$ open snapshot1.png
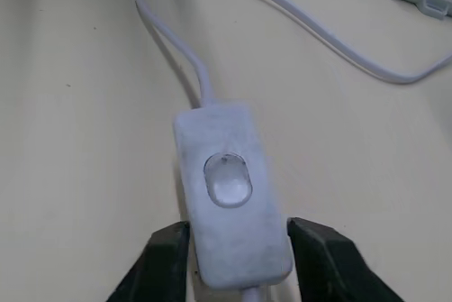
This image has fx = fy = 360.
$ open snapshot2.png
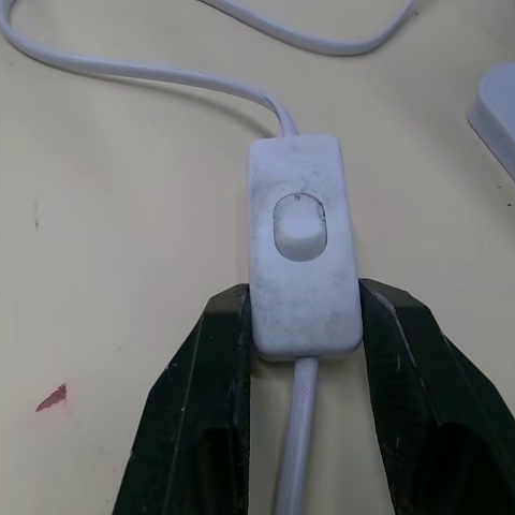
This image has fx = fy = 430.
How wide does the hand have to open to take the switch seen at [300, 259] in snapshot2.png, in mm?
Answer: 11 millimeters
